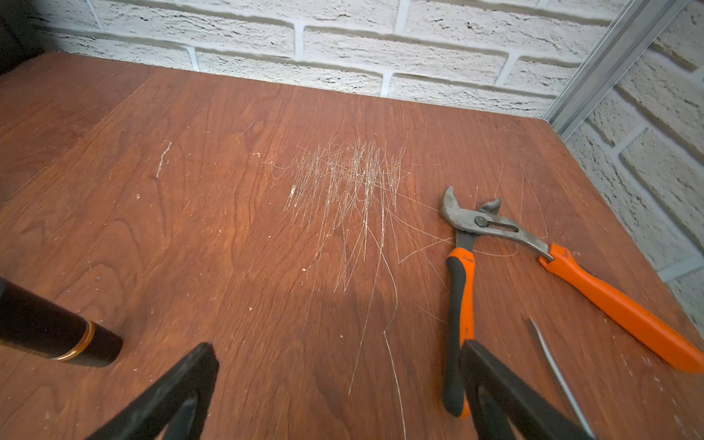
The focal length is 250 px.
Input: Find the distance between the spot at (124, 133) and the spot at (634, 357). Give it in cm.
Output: Looks like 50.1 centimetres.
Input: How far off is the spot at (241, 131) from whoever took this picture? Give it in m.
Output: It's about 0.289 metres away.
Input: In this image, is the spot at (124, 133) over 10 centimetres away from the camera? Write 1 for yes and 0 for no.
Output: 1
